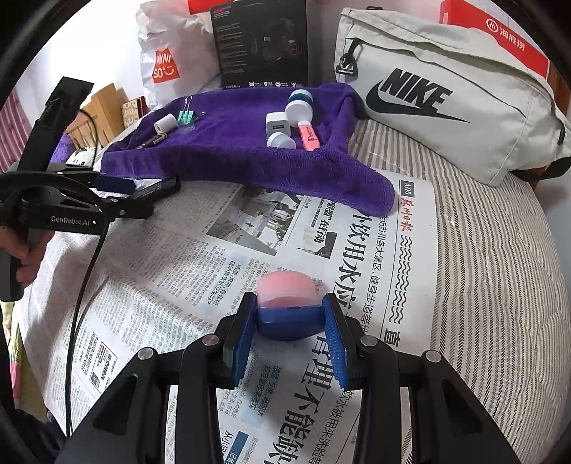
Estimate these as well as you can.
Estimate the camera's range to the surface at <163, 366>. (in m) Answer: 0.064 m.
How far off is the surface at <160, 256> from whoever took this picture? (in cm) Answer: 15.3 cm.
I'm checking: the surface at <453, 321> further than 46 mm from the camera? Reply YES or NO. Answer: YES.
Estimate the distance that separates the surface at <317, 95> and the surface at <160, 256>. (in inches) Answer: 11.8 in.
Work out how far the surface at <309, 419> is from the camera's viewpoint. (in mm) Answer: 86 mm.
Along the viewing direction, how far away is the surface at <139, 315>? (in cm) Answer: 12.0 cm.
